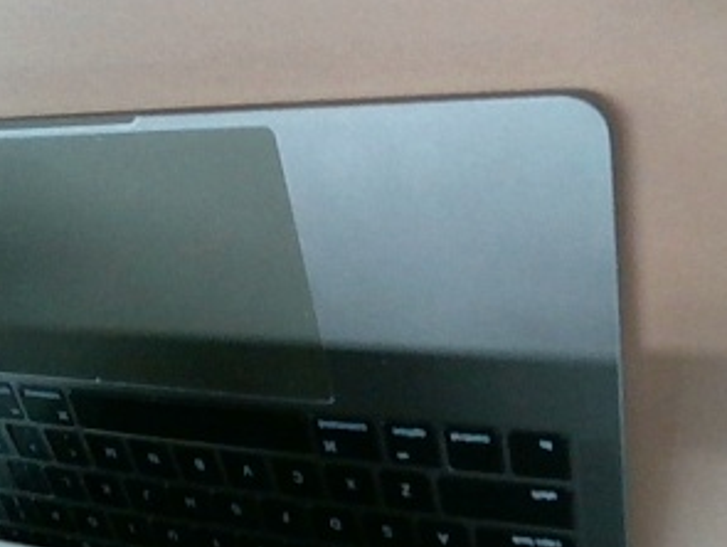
Tell me the distance between the camera and point (491,176).
(A) 22.6 cm
(B) 7.6 cm
(C) 13.1 cm

(A)

Which is the more distant of the keyboard at (262,484) and point (605,8)?
(A) the keyboard at (262,484)
(B) point (605,8)

(A)

What's the spatial distance between point (351,158) and the keyboard at (262,484)?
(A) 46.3 cm
(B) 19.2 cm
(C) 29.8 cm
(D) 12.4 cm

(D)

How far from the camera would you say point (240,203) is?
(A) 25.8 cm
(B) 43.4 cm
(C) 73.0 cm
(D) 15.3 cm

(A)

